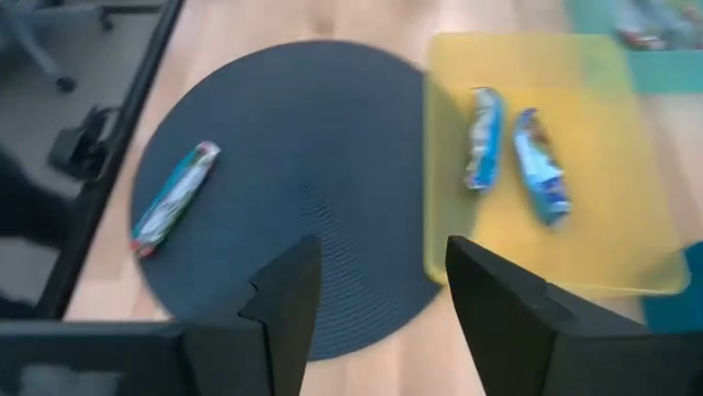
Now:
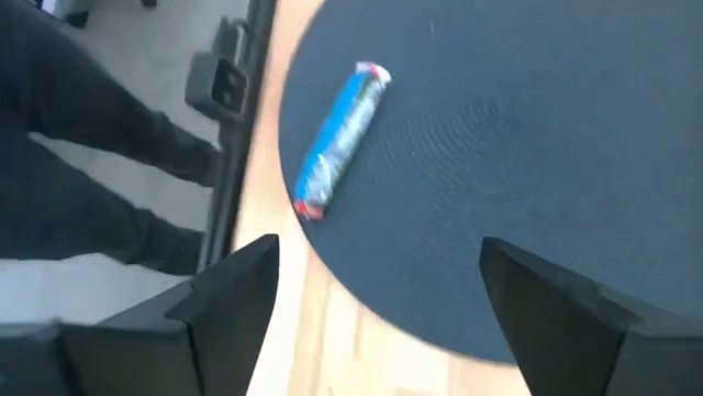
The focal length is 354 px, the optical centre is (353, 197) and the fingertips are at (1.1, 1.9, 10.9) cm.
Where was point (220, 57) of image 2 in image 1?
[83, 133]
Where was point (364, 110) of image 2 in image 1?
[195, 173]
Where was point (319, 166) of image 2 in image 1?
[154, 213]
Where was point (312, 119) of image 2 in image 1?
[159, 181]
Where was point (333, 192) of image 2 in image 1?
[167, 236]
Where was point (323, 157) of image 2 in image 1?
[158, 207]
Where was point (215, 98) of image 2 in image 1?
[74, 163]
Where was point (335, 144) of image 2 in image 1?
[169, 197]
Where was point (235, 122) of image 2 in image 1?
[94, 183]
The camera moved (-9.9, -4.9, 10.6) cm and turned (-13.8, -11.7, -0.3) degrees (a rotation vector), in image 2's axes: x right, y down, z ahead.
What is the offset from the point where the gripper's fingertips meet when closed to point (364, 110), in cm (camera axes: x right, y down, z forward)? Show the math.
In image 1: (195, 173)
Lens distortion: small
Without the rotation = (195, 173) rotated by (13.8, 11.7, 0.3) degrees = (271, 88)
Disparity in x = 271 − 364 = -93 px
Pixels from centre = 271 − 353 = -82 px
Depth = (focal length × move right − pixels from centre × move ahead) / disparity = (354 × (-9.9) − (-82) × 10.6) / (-93) = (-3504.6 − (-869.2)) / (-93) = -2635.4 / (-93) = 28.3 cm
Right of the camera = (x − centre x) × depth / focal length = (364 − 353) × 28.3 / 354 = 0.9 cm
Down from the camera = (y − centre y) × depth / focal length = (110 − 197) × 28.3 / 354 = -7.0 cm
From the fingertips = (right, down, depth) − fingertips = (0.9, -7.0, 28.3) − (1.1, 1.9, 10.9) = (-0.2, -8.9, 17.4) cm
Would the fingertips close on that exact spot? no
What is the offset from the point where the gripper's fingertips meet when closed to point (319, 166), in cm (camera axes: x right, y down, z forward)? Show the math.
In image 1: (154, 213)
Lens distortion: small
Without the rotation = (154, 213) rotated by (13.8, 11.7, 0.3) degrees = (238, 128)
Disparity in x = 238 − 319 = -81 px
Pixels from centre = 238 − 353 = -115 px
Depth = (focal length × move right − pixels from centre × move ahead) / disparity = (354 × (-9.9) − (-115) × 10.6) / (-81) = (-3504.6 − (-1219)) / (-81) = -2285.6 / (-81) = 28.2 cm
Right of the camera = (x − centre x) × depth / focal length = (319 − 353) × 28.2 / 354 = -2.7 cm
Down from the camera = (y − centre y) × depth / focal length = (166 − 197) × 28.2 / 354 = -2.5 cm
From the fingertips = (right, down, depth) − fingertips = (-2.7, -2.5, 28.2) − (1.1, 1.9, 10.9) = (-3.8, -4.4, 17.3) cm
Would the fingertips close on that exact spot? no
